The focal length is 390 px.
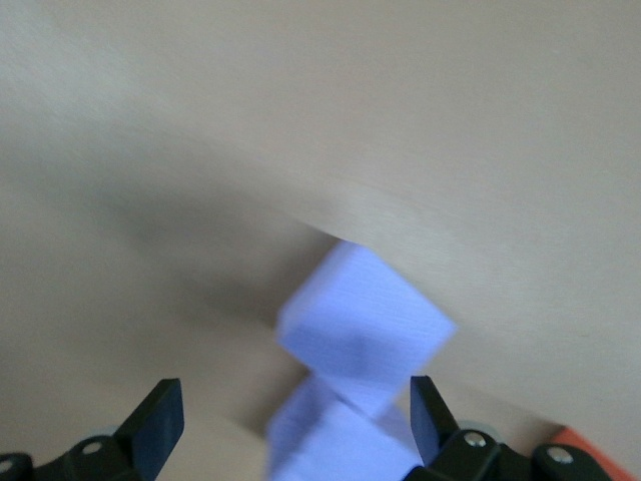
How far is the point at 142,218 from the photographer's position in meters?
0.233

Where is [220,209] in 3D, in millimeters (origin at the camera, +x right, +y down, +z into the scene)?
(-62, -19, 234)

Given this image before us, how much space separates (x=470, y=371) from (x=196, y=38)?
26.5cm

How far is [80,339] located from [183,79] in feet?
0.555

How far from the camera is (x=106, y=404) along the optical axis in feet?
0.776

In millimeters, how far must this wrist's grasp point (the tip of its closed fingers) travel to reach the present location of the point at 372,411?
45

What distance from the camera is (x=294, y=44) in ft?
0.760

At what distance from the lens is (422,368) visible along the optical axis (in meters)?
0.244

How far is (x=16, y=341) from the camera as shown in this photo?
0.763 ft

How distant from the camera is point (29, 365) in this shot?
0.766 ft

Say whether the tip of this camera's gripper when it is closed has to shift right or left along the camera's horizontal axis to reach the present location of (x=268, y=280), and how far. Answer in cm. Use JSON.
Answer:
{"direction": "left", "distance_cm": 2.2}

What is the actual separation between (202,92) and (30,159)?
0.110 meters

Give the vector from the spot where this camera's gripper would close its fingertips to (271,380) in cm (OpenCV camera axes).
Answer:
(-2.1, 2.6, 7.7)

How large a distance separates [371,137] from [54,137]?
0.189 metres

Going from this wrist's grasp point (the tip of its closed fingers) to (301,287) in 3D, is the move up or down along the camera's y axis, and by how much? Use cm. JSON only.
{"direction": "up", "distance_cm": 3.2}

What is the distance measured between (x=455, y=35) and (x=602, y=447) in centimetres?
27.9

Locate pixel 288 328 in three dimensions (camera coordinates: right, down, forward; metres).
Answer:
(-0.016, 0.040, 0.182)

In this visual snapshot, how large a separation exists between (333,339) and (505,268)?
5.11 inches

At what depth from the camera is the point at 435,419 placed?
0.383ft

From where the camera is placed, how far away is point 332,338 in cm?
18.2

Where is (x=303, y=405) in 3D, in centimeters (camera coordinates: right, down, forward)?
(-1.1, 9.1, 21.5)

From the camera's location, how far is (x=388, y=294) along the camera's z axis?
181mm
